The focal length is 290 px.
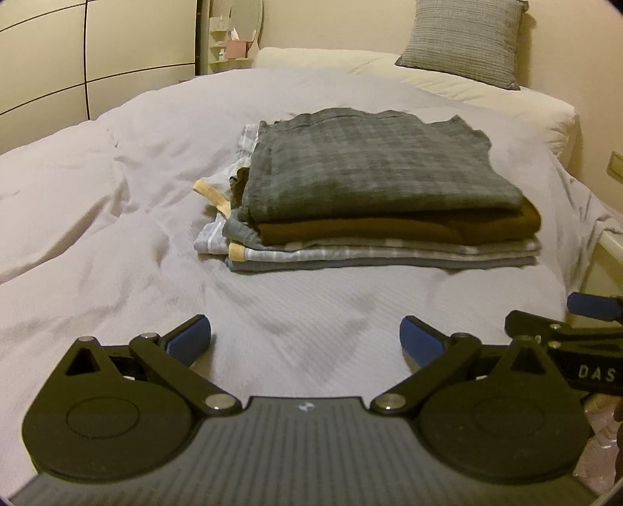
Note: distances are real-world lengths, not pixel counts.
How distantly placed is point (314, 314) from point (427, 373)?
0.10 meters

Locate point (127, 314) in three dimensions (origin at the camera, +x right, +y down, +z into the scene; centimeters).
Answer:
(-12.0, 4.1, 15.6)

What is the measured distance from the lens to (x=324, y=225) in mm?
203

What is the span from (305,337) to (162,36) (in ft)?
6.67

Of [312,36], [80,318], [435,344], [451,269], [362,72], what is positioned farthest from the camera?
[312,36]

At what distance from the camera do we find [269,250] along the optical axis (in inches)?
8.12

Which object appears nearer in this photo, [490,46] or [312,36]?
[490,46]

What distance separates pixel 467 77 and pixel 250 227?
83.8 centimetres

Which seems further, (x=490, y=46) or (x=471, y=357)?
(x=490, y=46)

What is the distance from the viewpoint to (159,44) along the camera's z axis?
4.190ft

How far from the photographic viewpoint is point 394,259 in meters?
0.21

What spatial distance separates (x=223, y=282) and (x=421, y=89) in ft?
2.66

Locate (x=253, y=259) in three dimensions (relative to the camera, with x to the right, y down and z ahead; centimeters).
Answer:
(-4.2, 0.6, 20.3)

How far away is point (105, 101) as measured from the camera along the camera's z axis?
1229mm

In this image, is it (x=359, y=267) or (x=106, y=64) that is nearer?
(x=359, y=267)

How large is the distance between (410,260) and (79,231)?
1.110 ft

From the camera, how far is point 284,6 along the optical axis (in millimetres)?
1029

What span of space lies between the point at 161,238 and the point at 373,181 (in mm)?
185

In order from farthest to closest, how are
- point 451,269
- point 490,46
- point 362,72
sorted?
point 362,72 > point 490,46 > point 451,269

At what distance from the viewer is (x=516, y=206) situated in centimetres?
20.5

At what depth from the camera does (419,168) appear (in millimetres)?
221

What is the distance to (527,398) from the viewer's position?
0.159ft

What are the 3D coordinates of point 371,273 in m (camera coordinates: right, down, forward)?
(0.043, 0.016, 0.203)
